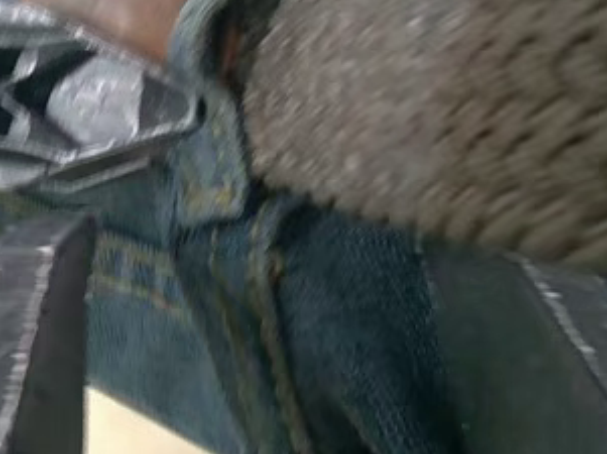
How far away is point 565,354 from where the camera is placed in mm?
72

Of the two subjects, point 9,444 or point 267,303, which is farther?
point 267,303

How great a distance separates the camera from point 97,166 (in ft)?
0.359

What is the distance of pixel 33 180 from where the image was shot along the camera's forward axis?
0.110 meters

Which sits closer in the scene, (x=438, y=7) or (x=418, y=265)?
(x=438, y=7)

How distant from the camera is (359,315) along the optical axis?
0.113 metres

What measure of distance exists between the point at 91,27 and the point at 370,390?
0.063 metres

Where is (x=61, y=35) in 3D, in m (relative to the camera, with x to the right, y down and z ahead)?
(-0.035, -0.028, 0.109)

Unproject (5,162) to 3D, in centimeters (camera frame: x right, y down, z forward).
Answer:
(-4.3, -0.9, 10.9)

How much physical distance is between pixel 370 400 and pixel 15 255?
5.3 cm

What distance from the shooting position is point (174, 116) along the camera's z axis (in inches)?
4.19

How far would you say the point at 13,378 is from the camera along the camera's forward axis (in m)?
0.064

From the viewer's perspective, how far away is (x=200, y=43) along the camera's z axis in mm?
99

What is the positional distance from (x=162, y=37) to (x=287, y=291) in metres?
0.040

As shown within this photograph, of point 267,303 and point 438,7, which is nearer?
point 438,7

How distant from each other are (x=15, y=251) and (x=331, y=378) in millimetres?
51

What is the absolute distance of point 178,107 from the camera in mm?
106

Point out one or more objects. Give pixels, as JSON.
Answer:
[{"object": "woven strap", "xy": [573, 105]}]
